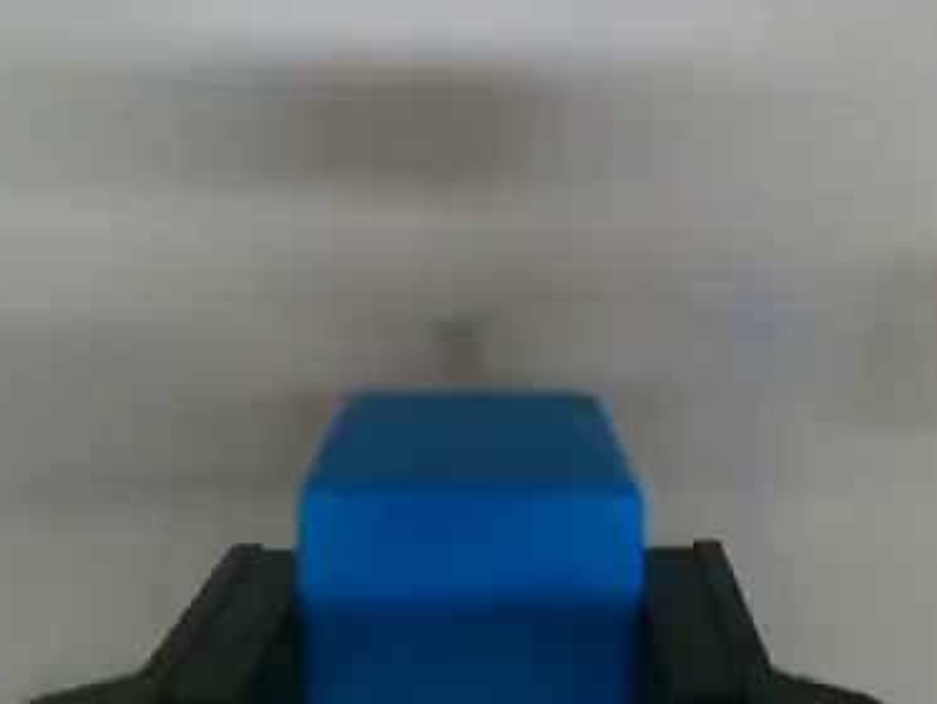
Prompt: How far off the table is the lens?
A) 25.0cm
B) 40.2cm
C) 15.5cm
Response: A) 25.0cm

